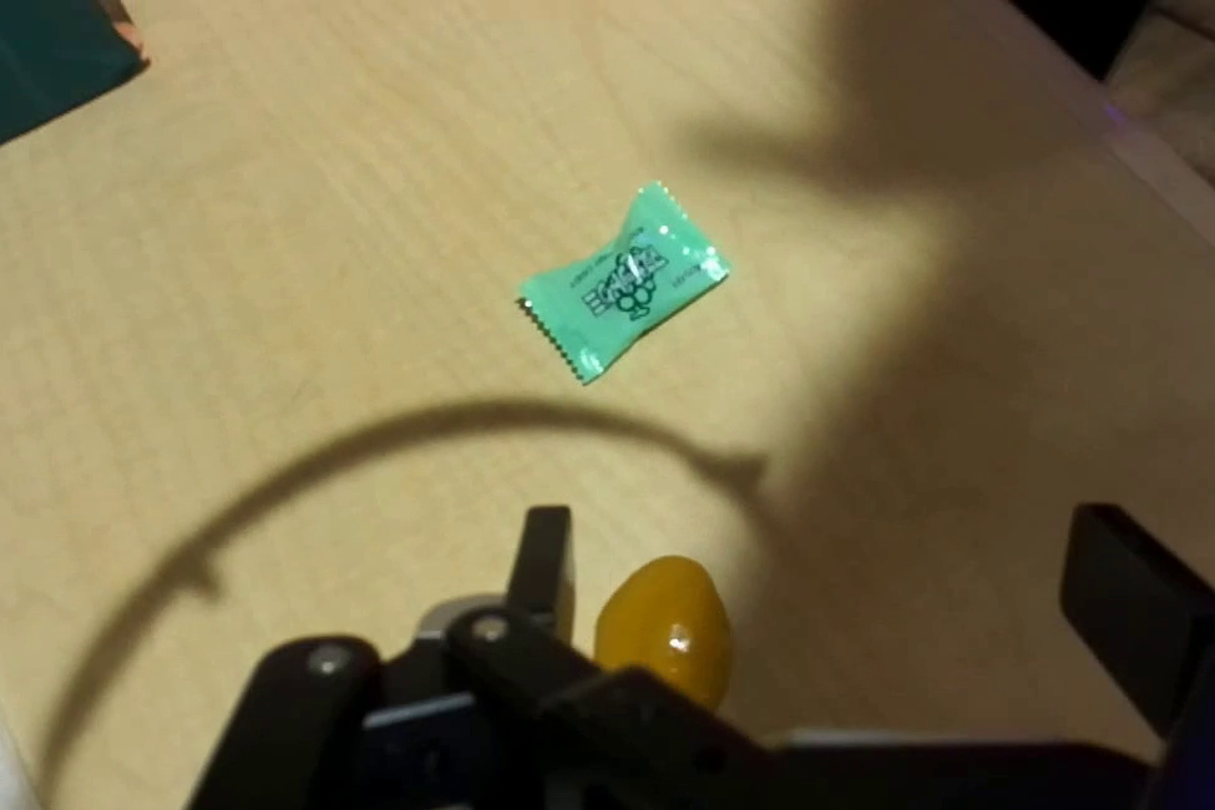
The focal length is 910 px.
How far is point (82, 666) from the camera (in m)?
0.251
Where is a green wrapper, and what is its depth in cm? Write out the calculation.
Pixel: (596, 300)
Edges: (549, 337), (693, 225)
Span in the image = sqrt((693 - 549)^2 + (337 - 225)^2) = 182 px
True span: about 5.6 cm
Distance from the camera = focal length * true span / span in the image = 910 * 5.6 / 182 = 28.0 cm
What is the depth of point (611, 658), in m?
0.241
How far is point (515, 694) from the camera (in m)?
0.101
